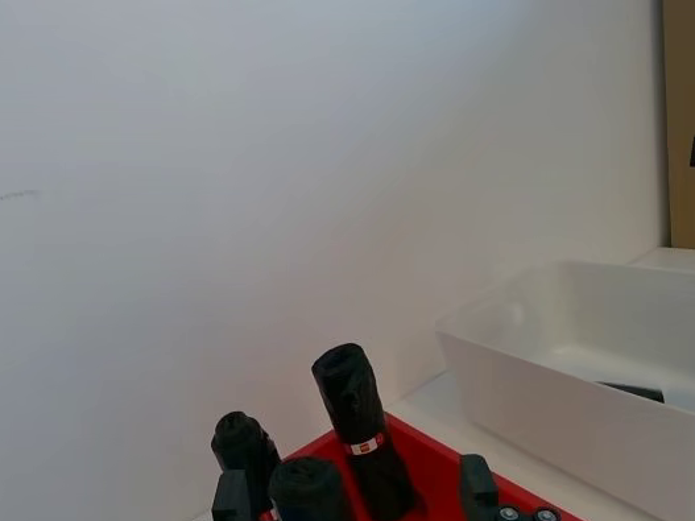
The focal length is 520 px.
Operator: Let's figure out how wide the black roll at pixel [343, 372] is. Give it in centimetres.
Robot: 3.7 cm
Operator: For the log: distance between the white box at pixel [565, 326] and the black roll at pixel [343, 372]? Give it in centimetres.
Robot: 35.2 cm
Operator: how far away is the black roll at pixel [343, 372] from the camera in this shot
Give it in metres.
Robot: 0.392 m
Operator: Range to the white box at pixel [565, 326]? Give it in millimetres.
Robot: 617 mm
